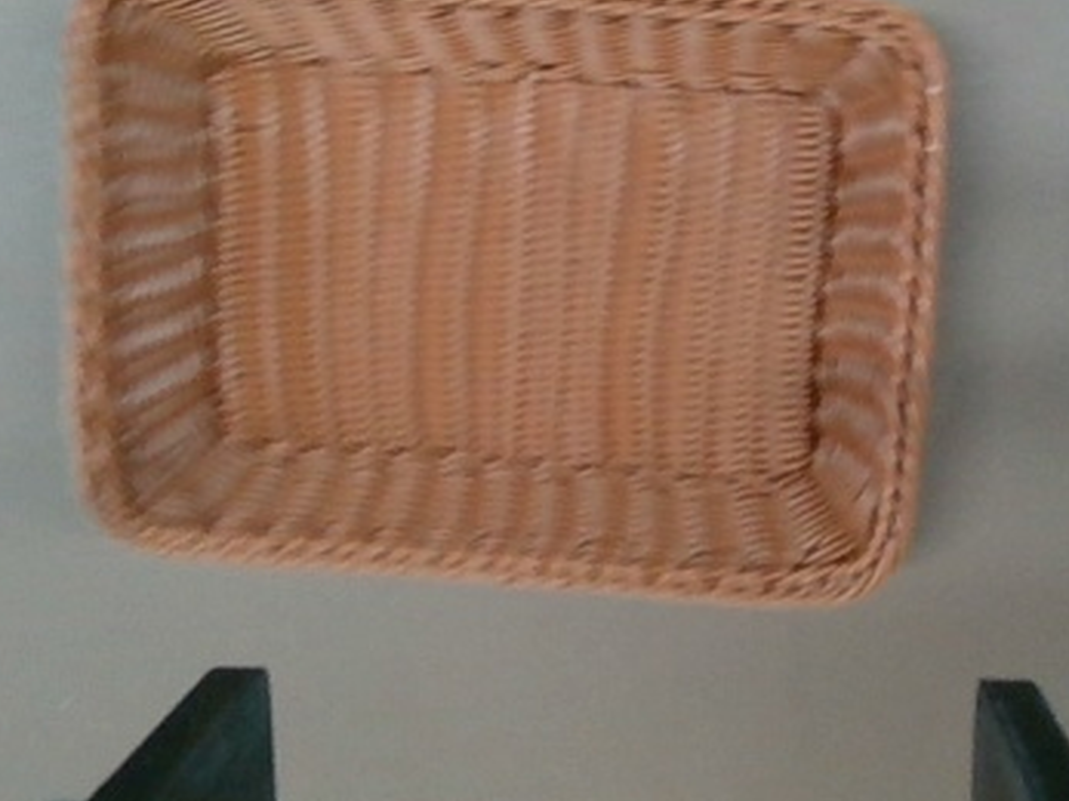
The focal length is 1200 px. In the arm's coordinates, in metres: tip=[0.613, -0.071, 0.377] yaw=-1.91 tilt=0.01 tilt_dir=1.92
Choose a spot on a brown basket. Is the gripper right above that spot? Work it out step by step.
Brown basket: at (488, 272)
Where the gripper would land: (687, 352)
Offset right in the image ~ -0.088 m
Offset up in the image ~ 0.038 m
Image right, in the arm's axes = (cos(yaw), sin(yaw)) = (cos(-1.91), sin(-1.91)) = (-0.333, -0.943)
Image up, in the arm's axes = (-sin(yaw), cos(yaw)) = (0.943, -0.333)
Move = offset right * image right + offset up * image up = -0.088 * (-0.333, -0.943) + 0.038 * (0.943, -0.333) = (0.065, 0.070) m
New position = tip + move = (0.613, -0.071) + (0.065, 0.070) = (0.678, -0.001) m
Distance to move = sqrt(0.065**2 + 0.070**2) = 0.096 m
Lined up (within 0.02 m)? 0.096 >= 0.02, so no
